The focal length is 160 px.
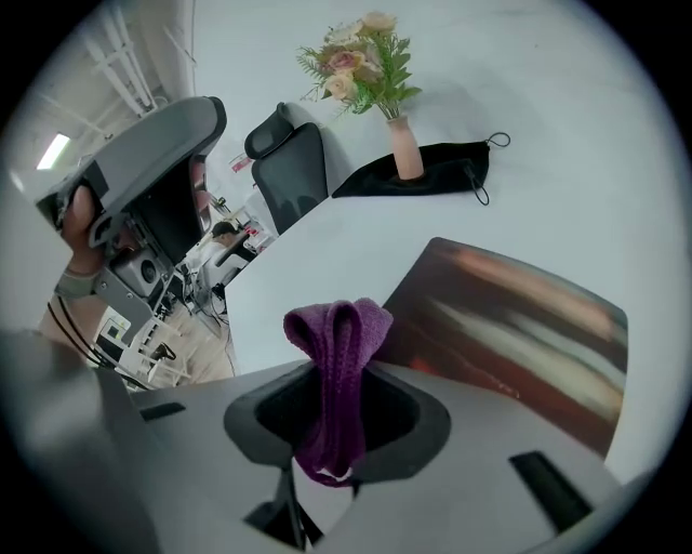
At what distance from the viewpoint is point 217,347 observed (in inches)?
61.69

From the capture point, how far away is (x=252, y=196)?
3.865ft

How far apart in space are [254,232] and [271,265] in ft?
5.70

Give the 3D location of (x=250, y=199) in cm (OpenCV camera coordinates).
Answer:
(-79.6, -67.3, 119.9)

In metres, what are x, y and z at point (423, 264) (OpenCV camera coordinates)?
(0.085, -0.015, 0.164)

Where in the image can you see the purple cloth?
[336,325]

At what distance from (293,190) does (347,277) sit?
2.357 ft

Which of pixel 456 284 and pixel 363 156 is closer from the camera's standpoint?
pixel 456 284

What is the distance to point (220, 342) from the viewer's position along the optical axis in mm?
1609

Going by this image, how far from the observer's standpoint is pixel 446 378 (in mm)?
95

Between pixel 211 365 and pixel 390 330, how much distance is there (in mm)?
2229

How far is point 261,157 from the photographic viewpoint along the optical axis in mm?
680

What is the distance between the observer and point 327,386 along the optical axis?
89 millimetres

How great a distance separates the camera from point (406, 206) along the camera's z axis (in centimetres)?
25.6

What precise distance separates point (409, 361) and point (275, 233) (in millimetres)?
1550

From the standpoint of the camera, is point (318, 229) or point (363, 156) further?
point (363, 156)

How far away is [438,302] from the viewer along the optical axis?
13.3 cm

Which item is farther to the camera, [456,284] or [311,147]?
[311,147]
